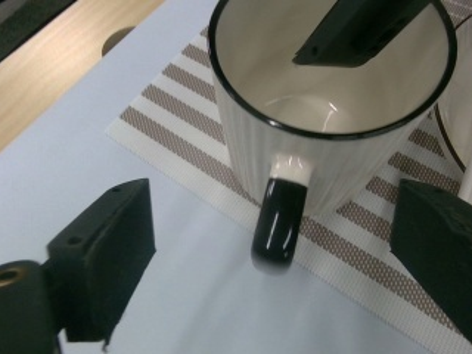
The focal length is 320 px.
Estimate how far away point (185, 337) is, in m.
0.165
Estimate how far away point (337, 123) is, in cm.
20.5
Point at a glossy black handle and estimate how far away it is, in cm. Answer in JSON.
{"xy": [276, 233], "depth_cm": 10.3}
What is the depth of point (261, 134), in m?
0.109
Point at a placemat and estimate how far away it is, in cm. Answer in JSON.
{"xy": [167, 127], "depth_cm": 21.6}
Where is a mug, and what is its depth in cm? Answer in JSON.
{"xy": [319, 121], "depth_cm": 20.9}
